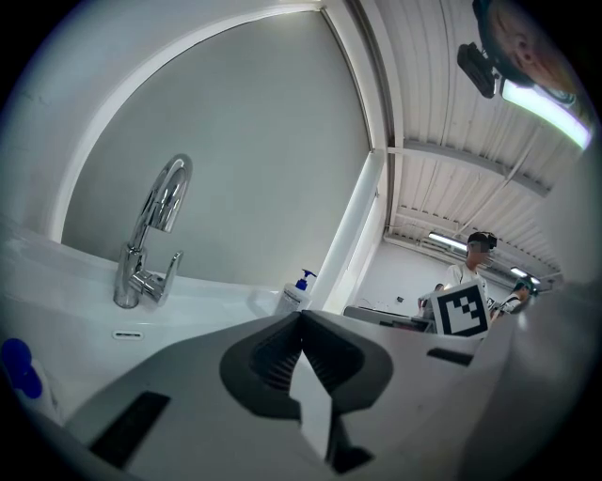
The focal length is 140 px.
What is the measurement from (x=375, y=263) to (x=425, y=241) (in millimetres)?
1510

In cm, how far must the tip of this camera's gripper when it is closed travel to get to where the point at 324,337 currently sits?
3.4

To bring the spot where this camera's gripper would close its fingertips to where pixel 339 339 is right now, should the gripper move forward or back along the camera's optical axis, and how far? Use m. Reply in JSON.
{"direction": "back", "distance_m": 0.044}

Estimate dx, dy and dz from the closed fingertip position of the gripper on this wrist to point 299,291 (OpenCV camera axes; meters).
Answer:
(-0.014, 0.085, 0.261)

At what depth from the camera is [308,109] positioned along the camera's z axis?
1.846 ft

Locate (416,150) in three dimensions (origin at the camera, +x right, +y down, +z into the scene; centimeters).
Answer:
(138.9, -109.8, 127.1)

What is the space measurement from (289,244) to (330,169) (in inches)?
23.83

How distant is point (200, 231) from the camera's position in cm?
39.7

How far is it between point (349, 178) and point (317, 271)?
3.062ft

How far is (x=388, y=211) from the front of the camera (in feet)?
9.328

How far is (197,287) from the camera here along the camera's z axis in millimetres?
301

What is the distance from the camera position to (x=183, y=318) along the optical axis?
21.5 cm

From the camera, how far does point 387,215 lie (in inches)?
118.19

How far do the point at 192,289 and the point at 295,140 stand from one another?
708 mm

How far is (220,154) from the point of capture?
366 mm

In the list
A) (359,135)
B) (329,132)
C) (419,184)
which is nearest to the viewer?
(329,132)

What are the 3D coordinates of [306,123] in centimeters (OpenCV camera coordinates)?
(2.1, -59.2, 59.3)

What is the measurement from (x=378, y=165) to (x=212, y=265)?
1840 mm

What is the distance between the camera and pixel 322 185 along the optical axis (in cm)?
90.5

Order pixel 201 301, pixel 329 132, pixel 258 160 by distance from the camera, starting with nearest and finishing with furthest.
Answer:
pixel 201 301 < pixel 258 160 < pixel 329 132

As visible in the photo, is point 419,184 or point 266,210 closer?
point 266,210

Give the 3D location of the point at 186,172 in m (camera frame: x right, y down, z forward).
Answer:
(-0.109, -0.065, 0.105)

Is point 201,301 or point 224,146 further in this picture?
point 224,146

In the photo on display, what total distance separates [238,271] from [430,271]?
4.449 m

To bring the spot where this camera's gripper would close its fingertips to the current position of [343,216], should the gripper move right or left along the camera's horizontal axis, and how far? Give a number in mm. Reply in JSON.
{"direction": "right", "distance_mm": 427}

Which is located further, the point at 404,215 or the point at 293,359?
the point at 404,215

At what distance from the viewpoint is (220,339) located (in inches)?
2.30
